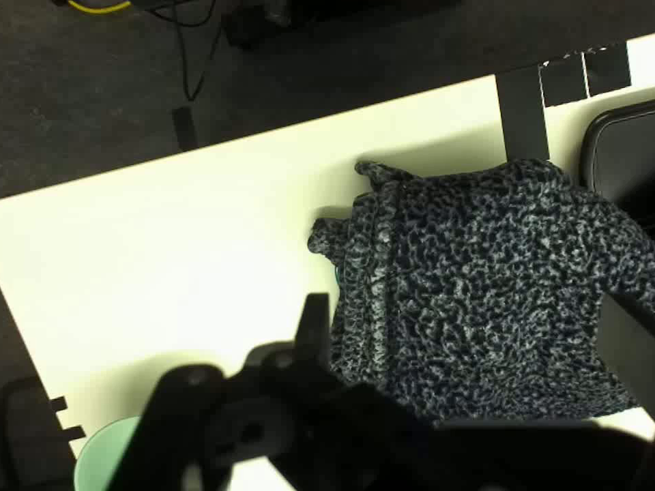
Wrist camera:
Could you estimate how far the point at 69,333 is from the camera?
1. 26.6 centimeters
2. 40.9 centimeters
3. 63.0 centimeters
3. 63.0 centimeters
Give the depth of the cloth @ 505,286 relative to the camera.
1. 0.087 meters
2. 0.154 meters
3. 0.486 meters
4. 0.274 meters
3. 0.486 meters
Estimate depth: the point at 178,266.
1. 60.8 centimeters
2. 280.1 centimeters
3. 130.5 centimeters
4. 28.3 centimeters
1. 60.8 centimeters
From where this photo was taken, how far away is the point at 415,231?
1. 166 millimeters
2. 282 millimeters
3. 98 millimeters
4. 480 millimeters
4. 480 millimeters
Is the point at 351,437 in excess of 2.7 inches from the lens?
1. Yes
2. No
1. Yes
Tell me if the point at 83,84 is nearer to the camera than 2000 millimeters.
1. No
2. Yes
2. Yes
